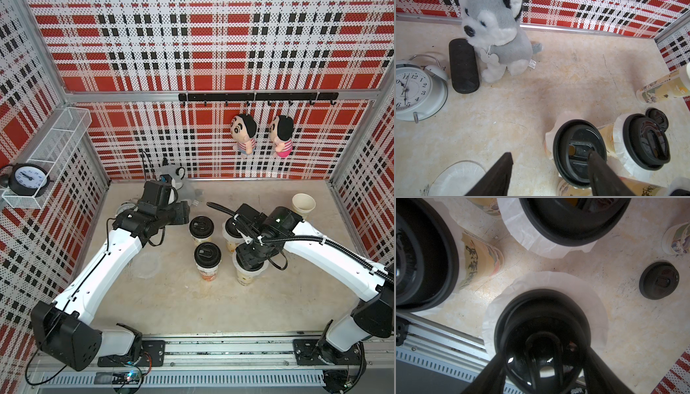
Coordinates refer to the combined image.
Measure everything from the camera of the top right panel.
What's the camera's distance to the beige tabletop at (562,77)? It's 42.5 centimeters away.
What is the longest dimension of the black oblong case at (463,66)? 15.9 centimeters end to end.
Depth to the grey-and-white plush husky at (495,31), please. 22.9 centimeters from the camera.
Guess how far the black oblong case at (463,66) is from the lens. 32.2 centimeters or so.
